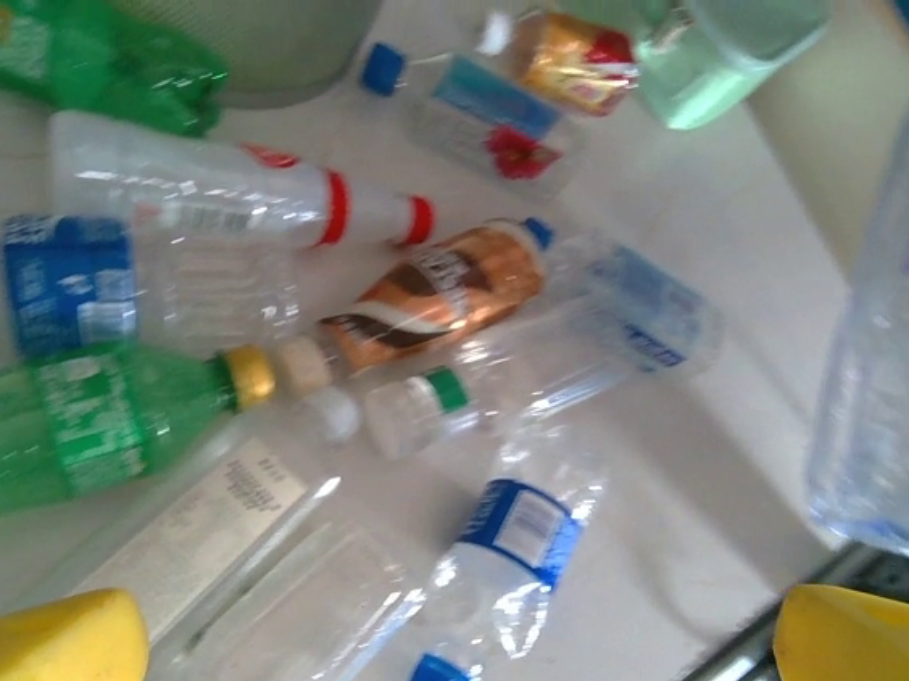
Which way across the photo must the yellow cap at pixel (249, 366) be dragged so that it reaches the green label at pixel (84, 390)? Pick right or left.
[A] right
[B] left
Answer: [B] left
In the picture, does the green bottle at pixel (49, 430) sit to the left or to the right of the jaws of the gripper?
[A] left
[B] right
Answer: [A] left
